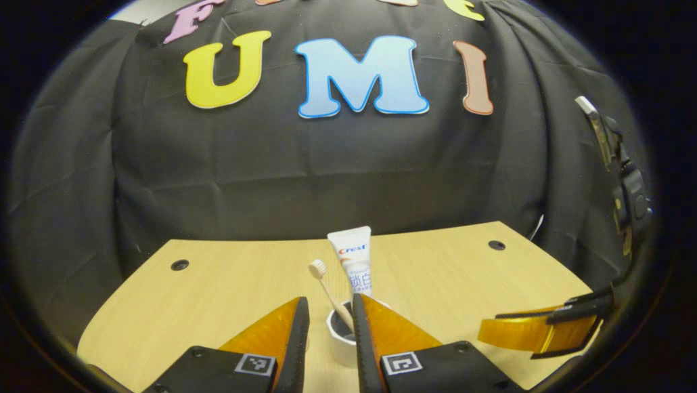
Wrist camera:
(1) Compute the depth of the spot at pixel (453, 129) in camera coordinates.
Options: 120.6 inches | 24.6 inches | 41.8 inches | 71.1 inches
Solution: 24.6 inches
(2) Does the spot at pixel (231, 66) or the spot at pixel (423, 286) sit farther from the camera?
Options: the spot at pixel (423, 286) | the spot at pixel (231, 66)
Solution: the spot at pixel (231, 66)
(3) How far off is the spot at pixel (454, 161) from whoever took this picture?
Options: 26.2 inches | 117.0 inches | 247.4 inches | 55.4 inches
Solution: 26.2 inches
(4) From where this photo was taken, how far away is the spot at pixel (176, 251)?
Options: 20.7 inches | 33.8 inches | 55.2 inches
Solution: 20.7 inches
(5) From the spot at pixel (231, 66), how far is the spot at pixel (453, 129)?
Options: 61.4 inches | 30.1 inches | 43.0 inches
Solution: 30.1 inches
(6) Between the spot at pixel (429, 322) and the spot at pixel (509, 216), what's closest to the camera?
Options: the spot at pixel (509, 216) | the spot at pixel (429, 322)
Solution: the spot at pixel (429, 322)
